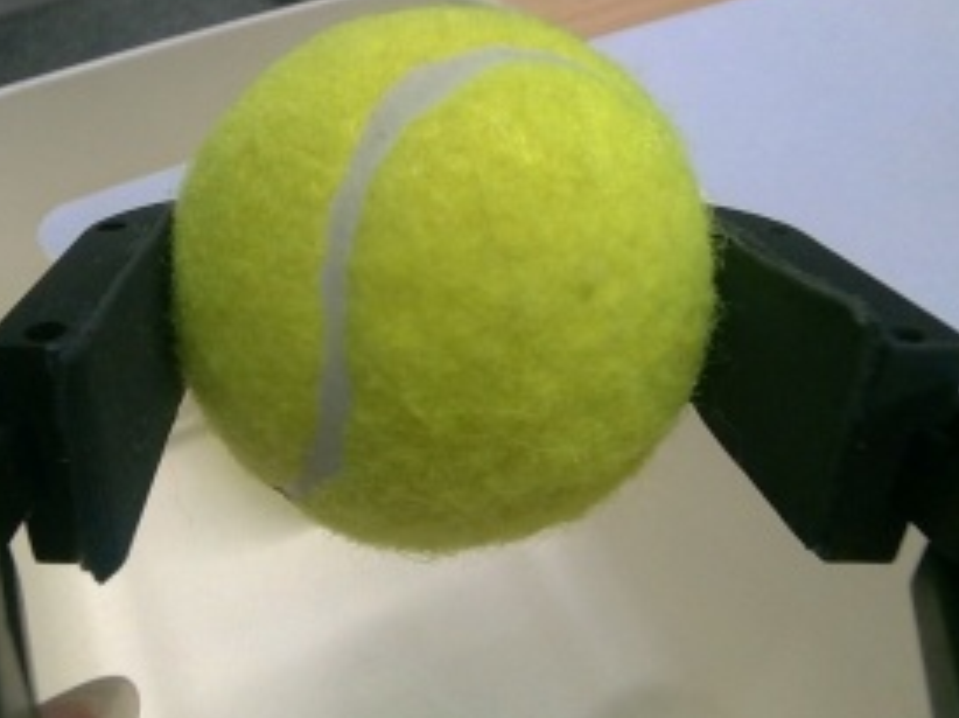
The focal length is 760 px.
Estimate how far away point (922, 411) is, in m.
0.076
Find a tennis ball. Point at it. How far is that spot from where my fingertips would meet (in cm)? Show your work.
Where the fingertips would meet: at (417, 289), depth ≈ 10.8 cm
Tennis ball: at (442, 267), depth ≈ 7.6 cm
Ahead = object depth − fingertip depth = 7.6 − 10.8 = -3.2 cm
Right of the fingertips ≈ 0.1 cm
Down from the fingertips ≈ -0.1 cm
Distance = √(ahead² + right² + down²) = √((-3.2)² + 0.1² + (-0.1)²) = 3.2 cm
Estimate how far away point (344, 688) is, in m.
0.237
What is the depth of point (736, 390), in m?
0.097
